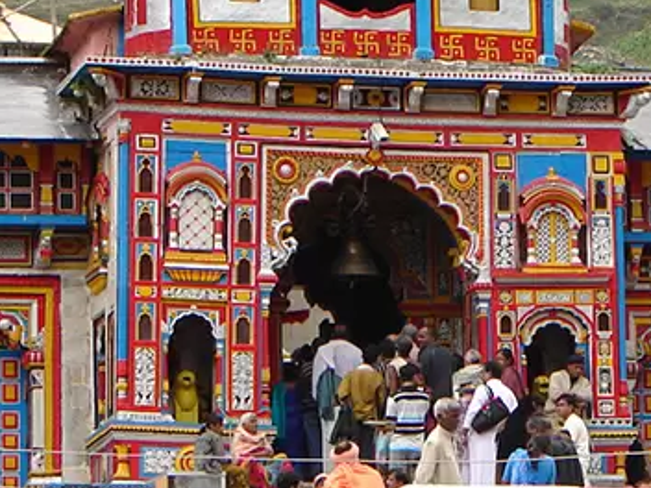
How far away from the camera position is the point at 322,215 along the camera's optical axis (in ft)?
141

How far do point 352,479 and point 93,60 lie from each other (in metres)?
10.6

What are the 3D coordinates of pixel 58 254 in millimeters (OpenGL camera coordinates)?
(-2602, -98, -42551)

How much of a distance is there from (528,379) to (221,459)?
479cm

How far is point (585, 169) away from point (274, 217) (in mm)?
3088

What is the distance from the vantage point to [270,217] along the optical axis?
1607 inches

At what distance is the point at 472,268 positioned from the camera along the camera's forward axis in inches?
1623

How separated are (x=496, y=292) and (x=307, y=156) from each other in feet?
7.31

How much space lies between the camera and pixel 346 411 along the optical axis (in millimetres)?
38729

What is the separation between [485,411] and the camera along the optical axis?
33.4 metres

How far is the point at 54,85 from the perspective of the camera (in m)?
43.1

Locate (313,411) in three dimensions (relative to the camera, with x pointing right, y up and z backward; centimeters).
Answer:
(-11, -158, -4124)

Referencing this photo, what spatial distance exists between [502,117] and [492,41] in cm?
74

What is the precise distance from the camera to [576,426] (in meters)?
35.1

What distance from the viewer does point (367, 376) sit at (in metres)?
38.0

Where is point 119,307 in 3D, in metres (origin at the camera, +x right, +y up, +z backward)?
(-1.91, -0.59, -40.51)

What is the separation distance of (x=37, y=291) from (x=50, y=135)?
1613 mm

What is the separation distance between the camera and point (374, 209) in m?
43.2
